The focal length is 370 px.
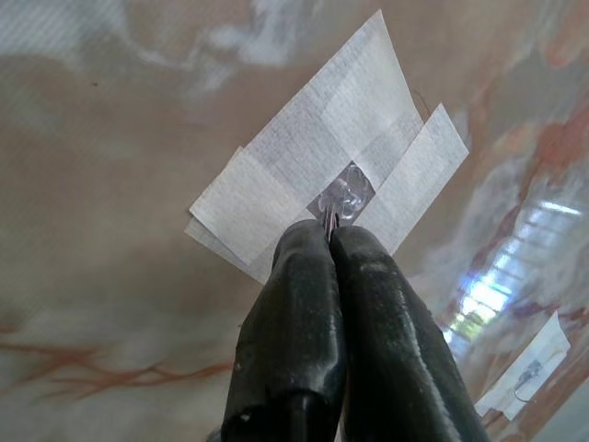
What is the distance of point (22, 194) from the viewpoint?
3.73 inches

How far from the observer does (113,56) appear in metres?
0.092

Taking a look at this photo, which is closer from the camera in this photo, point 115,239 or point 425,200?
point 115,239

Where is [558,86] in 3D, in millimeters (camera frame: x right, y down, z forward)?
(132, -64, 183)

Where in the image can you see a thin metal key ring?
[329,219]

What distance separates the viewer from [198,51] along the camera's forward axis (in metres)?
0.101

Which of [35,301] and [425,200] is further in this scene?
[425,200]

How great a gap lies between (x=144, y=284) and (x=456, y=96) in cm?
14.1

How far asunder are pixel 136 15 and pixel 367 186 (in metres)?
0.098

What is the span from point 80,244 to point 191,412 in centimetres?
9.5

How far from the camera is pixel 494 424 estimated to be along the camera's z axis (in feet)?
1.221

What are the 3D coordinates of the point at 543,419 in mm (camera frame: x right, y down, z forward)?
(305, 250, 447)

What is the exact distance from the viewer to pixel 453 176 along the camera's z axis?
0.571 feet

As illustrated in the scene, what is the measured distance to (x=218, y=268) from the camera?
0.434 feet

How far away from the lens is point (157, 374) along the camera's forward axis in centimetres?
14.1

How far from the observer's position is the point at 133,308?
123 millimetres

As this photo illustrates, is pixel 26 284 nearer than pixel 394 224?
Yes
